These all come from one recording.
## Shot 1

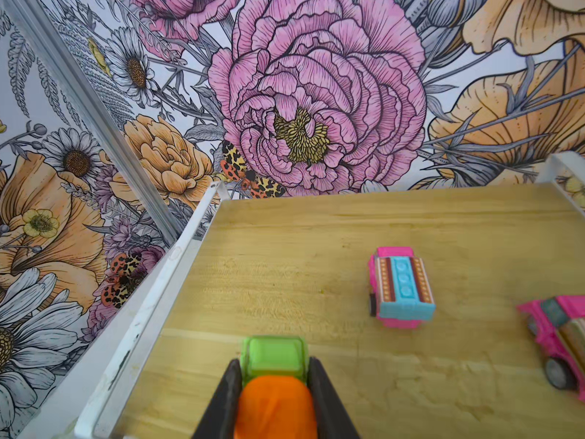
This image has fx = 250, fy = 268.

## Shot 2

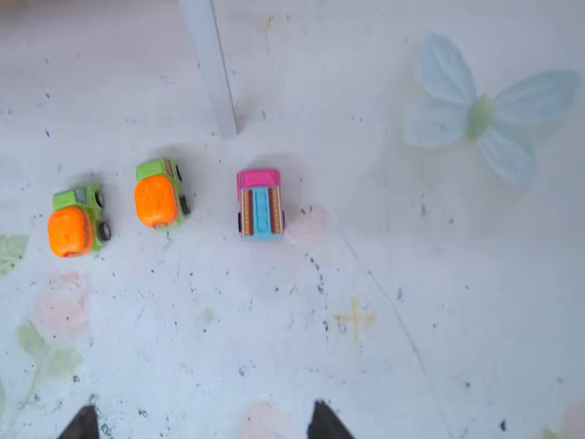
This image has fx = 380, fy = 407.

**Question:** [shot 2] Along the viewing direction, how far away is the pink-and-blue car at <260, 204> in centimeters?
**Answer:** 23.2 cm.

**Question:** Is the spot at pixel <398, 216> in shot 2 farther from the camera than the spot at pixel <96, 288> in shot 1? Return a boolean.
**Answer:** False

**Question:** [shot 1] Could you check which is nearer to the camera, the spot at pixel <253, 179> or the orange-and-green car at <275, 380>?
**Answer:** The orange-and-green car at <275, 380>.

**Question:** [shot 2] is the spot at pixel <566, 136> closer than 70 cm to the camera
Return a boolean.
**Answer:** True

